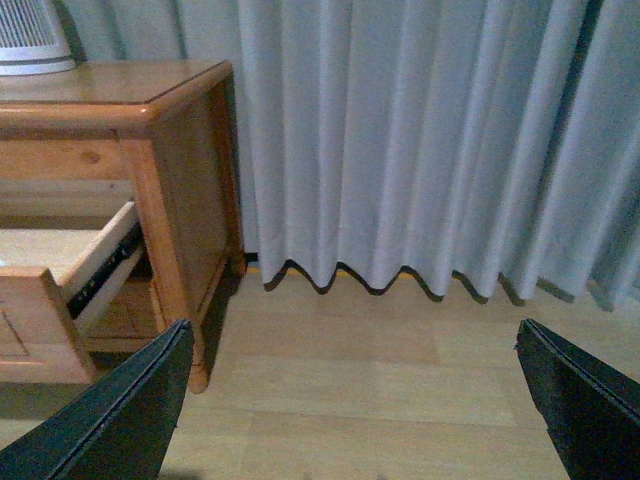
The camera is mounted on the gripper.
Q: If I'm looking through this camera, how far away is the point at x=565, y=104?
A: Roughly 28.3 in
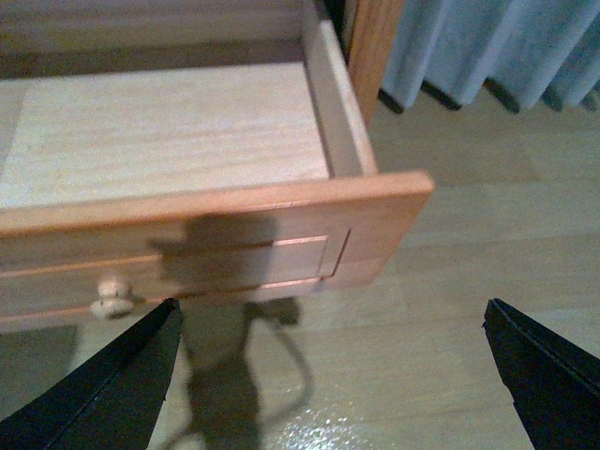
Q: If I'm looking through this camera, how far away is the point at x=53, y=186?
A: Roughly 12.1 in
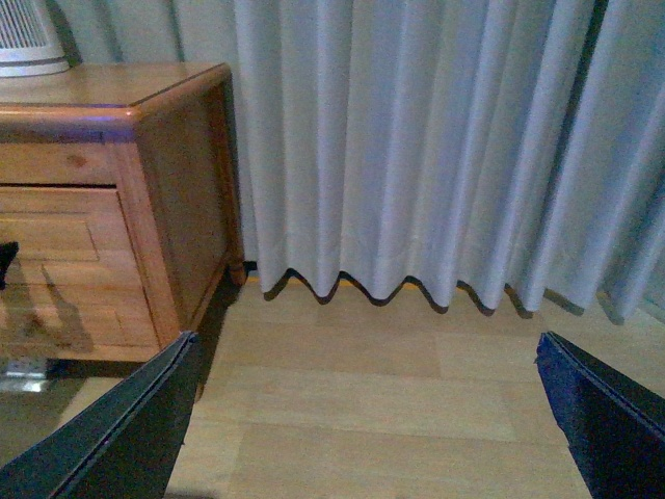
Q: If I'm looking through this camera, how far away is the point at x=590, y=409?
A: Roughly 3.3 in
